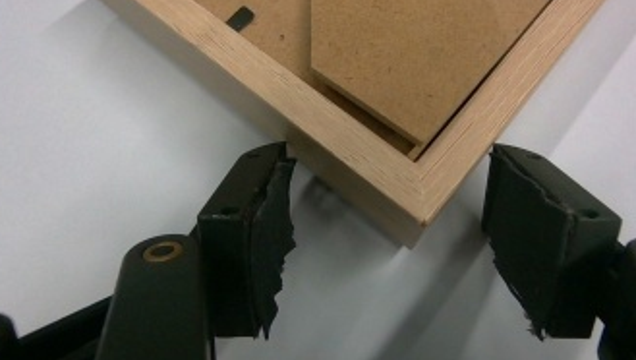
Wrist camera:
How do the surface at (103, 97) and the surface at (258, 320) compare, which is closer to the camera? surface at (258, 320)
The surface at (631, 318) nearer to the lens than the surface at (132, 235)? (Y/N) Y.
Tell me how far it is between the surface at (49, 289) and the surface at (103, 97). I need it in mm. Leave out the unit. 55
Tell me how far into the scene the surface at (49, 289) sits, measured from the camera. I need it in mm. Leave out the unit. 111
